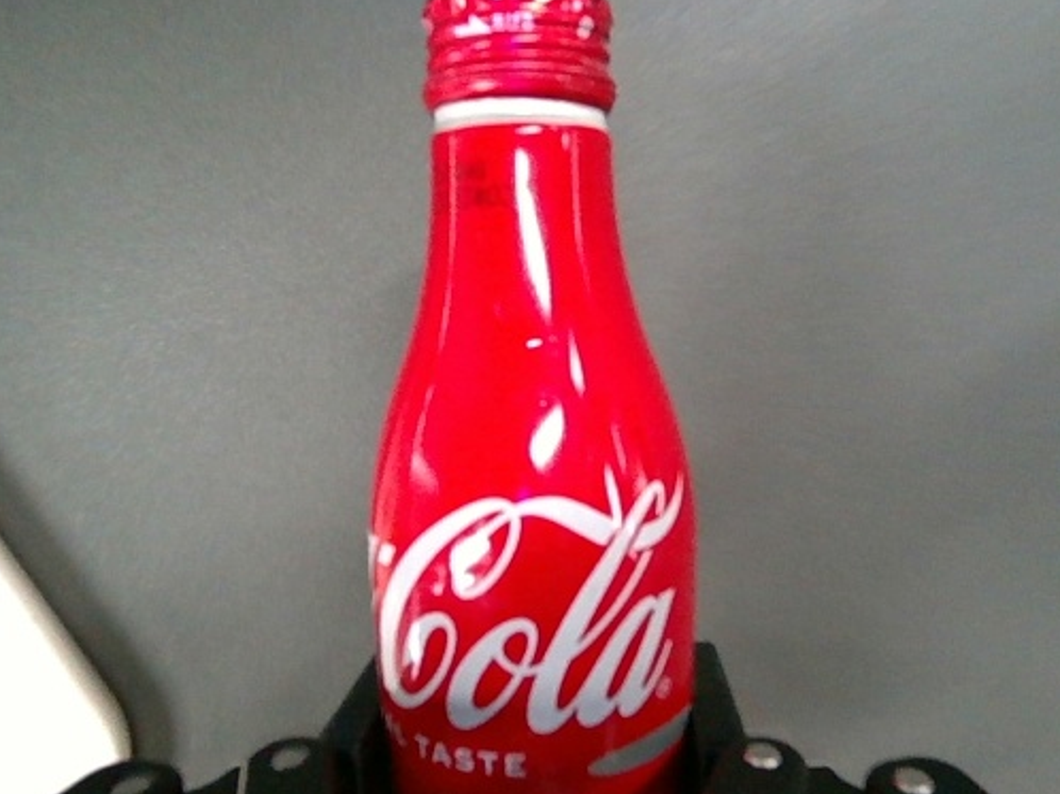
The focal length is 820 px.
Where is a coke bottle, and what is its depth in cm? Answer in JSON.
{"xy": [533, 490], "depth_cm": 10.2}
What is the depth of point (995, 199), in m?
0.237
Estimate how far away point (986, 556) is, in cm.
25.2
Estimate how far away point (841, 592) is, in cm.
25.2
